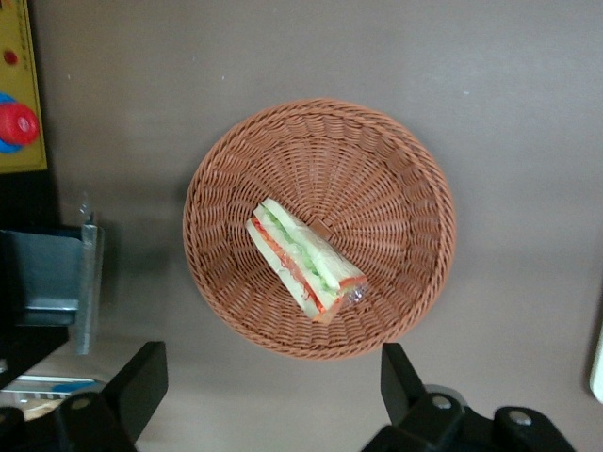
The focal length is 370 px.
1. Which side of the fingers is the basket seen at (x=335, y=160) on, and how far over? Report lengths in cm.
4.9 centimetres to the right
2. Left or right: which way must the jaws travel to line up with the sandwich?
right
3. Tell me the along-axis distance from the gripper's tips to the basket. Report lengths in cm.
26.1 centimetres
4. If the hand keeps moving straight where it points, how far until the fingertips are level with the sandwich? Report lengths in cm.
17.7 centimetres
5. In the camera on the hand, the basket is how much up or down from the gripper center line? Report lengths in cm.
8.9 centimetres up
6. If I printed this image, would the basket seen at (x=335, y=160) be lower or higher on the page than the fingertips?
higher
